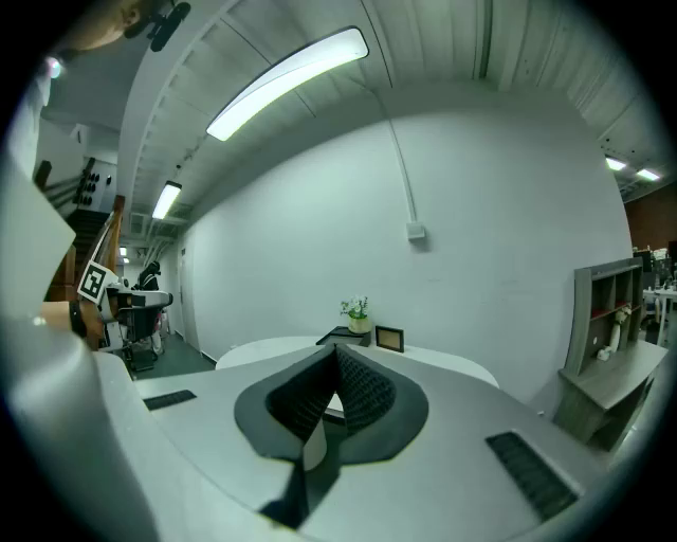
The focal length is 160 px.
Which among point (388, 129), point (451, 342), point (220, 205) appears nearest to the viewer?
point (451, 342)

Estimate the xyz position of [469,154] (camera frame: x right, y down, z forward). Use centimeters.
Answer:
(75.9, -66.2, 65.5)

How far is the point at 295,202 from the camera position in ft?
3.77

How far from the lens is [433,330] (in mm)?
738

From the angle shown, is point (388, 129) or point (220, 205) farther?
point (220, 205)

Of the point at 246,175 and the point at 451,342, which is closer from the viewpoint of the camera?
the point at 451,342

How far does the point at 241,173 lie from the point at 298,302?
166.0cm

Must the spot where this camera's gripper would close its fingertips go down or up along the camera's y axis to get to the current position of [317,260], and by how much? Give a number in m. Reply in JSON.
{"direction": "up", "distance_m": 0.099}

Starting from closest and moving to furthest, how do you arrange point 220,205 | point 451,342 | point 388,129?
point 451,342, point 388,129, point 220,205

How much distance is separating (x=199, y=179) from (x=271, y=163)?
143.2cm

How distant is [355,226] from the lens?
3.089ft

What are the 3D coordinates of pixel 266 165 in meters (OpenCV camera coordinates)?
(-0.717, -1.012, 1.349)

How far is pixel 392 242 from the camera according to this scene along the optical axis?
0.85 metres

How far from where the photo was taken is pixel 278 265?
1.20 m

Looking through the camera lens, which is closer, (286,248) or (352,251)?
(352,251)

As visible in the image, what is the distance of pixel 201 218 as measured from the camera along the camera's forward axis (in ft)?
6.56

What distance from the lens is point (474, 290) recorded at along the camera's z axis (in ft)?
2.17

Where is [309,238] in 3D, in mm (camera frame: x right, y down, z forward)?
(-200, -201, 1080)

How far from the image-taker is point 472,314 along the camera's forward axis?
2.158 ft

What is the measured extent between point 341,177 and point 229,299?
160.9cm

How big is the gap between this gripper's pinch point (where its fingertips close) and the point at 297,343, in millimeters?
918

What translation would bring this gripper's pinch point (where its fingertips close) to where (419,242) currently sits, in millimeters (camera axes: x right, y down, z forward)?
(435, -185, 683)

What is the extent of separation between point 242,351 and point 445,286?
3.757 ft

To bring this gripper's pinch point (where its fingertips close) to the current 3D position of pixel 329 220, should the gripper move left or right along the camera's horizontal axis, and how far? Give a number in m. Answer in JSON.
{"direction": "left", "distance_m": 0.052}

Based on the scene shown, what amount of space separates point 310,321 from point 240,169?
189.2cm

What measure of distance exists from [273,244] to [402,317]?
1.07 metres

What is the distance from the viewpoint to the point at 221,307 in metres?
1.58
